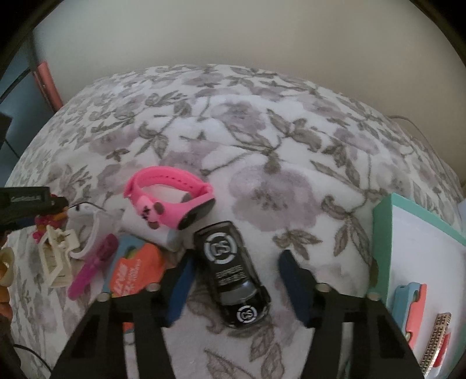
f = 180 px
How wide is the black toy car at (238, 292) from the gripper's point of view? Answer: roughly 28 mm
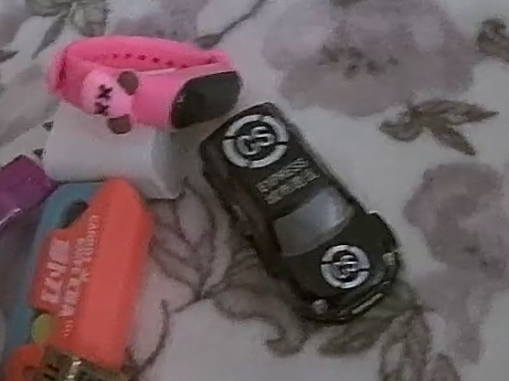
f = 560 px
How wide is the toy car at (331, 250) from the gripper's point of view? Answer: roughly 30 mm
